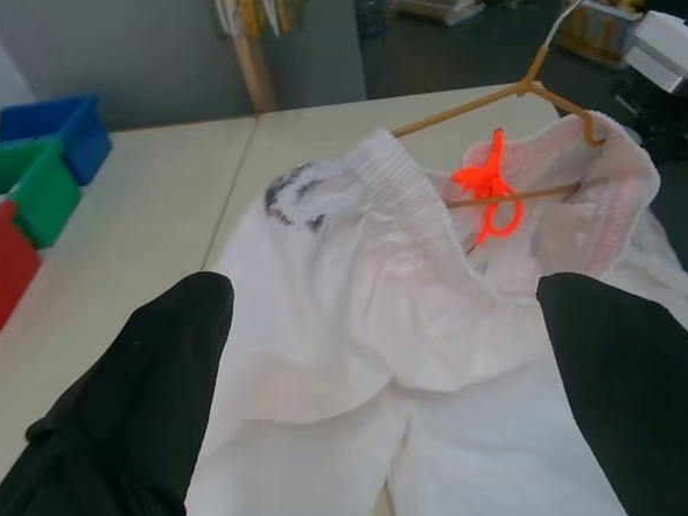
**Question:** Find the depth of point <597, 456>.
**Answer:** 8.0 cm

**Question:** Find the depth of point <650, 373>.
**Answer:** 6.8 cm

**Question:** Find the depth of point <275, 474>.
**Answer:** 28.3 cm

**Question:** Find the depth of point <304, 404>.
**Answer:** 30.4 cm

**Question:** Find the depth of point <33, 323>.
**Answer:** 43.8 cm

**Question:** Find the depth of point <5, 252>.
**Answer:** 46.5 cm

